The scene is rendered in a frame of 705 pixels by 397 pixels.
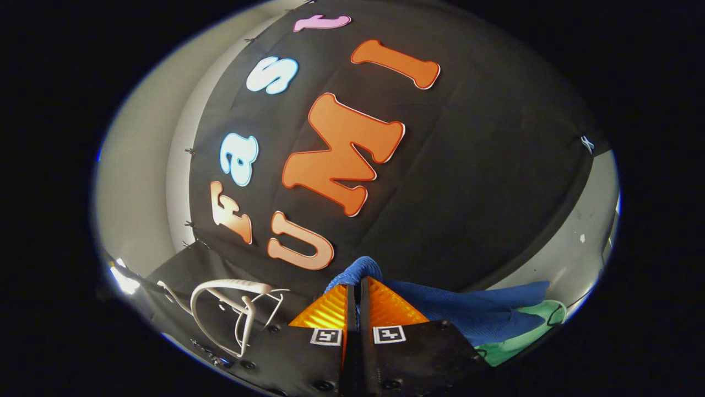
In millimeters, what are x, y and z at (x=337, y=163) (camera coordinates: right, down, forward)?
(-54, -144, 560)

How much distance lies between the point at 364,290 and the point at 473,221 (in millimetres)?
639

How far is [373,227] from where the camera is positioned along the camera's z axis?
2.017 feet

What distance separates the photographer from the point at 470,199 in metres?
0.54

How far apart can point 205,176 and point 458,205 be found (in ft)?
3.88

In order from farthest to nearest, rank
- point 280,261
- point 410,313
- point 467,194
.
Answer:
1. point 280,261
2. point 467,194
3. point 410,313

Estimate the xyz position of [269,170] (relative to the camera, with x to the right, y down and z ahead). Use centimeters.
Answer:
(-32.6, -14.2, 61.4)

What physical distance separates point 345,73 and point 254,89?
0.39 metres

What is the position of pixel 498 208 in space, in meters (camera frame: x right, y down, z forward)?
(0.571, 0.024, 0.526)

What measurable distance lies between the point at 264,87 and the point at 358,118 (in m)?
0.43

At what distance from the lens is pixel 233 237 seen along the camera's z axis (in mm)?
745

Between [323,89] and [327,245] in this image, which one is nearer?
[323,89]

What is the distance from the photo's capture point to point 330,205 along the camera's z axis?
0.61 m

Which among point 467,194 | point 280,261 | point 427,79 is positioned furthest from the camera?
point 280,261

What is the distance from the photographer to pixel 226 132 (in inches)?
23.53

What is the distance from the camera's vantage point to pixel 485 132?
0.43 meters

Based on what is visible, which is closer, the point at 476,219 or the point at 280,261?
the point at 476,219

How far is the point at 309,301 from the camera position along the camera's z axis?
798 mm

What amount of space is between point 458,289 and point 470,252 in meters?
0.31

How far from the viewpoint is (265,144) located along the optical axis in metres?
0.58

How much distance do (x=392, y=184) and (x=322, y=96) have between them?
0.41 m

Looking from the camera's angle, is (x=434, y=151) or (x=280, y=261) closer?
(x=434, y=151)

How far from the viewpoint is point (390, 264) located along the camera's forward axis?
2.169 ft
